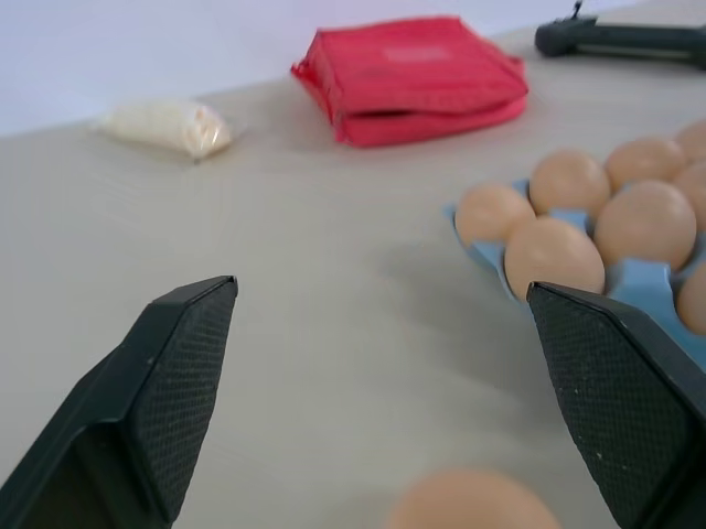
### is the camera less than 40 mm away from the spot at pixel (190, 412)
No

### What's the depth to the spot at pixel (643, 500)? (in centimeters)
6.3 cm

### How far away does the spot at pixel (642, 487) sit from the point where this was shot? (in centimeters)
6.3 cm

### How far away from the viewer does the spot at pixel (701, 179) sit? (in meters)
0.195 m

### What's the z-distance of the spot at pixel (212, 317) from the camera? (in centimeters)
8.5 cm

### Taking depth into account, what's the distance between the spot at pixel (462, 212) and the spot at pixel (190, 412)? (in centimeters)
17.4 cm

